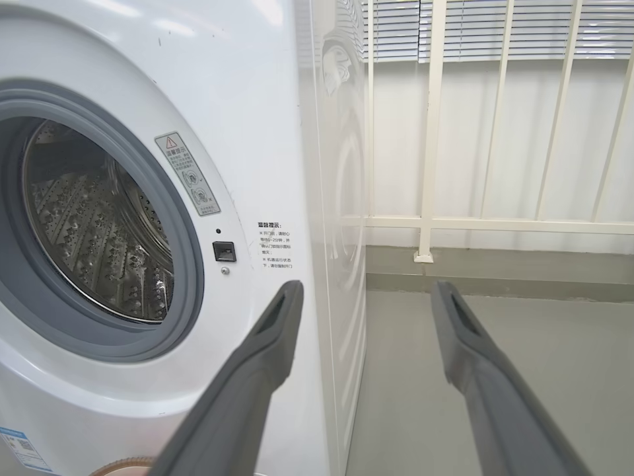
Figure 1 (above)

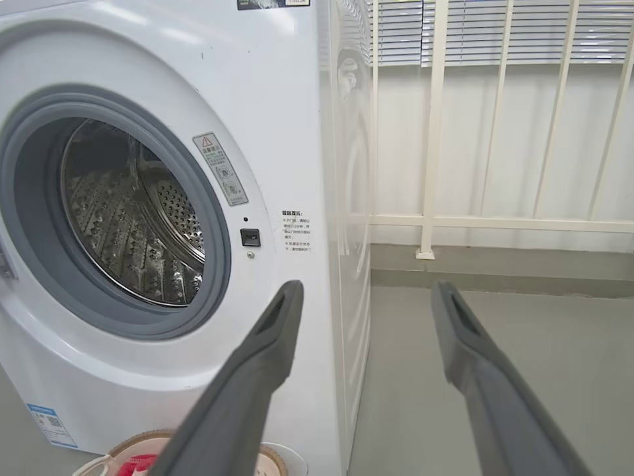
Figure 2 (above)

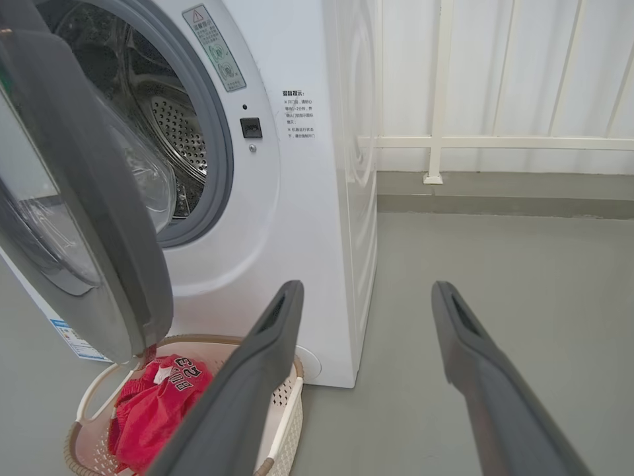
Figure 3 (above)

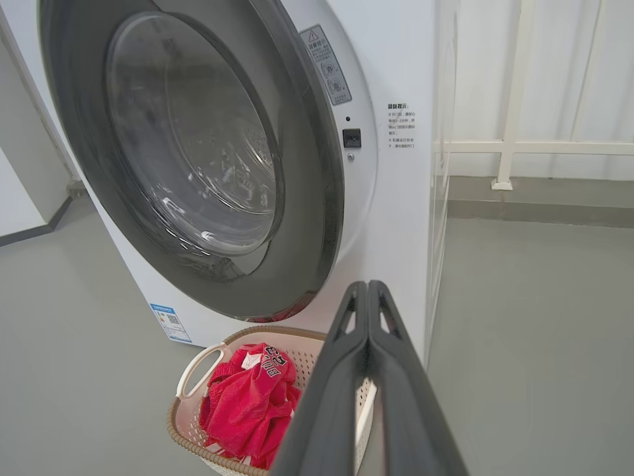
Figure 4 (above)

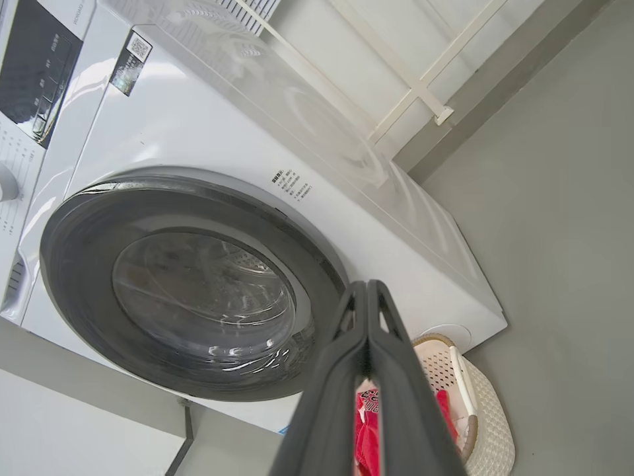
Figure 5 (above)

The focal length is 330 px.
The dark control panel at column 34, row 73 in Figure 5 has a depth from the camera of 40.4 centimetres.
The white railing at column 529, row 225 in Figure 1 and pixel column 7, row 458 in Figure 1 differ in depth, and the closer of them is pixel column 7, row 458 in Figure 1.
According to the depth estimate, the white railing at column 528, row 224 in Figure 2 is 116.3 centimetres from the camera.
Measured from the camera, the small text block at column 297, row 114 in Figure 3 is 34.9 centimetres away.
